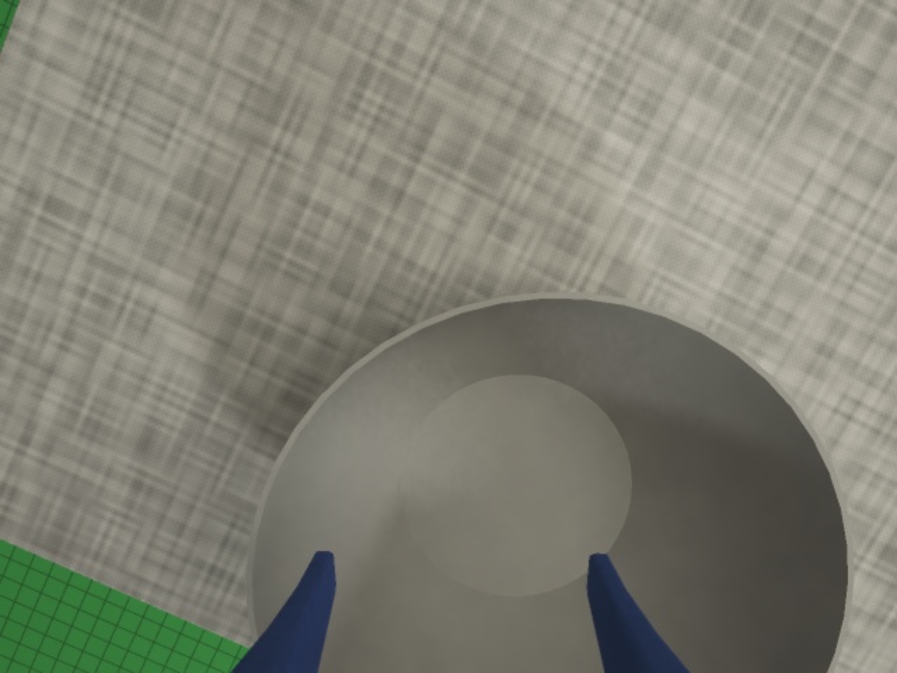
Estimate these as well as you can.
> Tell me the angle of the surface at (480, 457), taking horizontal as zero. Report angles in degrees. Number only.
0
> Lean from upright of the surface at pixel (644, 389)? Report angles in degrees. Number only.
32
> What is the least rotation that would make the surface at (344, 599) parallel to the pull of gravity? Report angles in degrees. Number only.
26
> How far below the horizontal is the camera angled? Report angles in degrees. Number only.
83
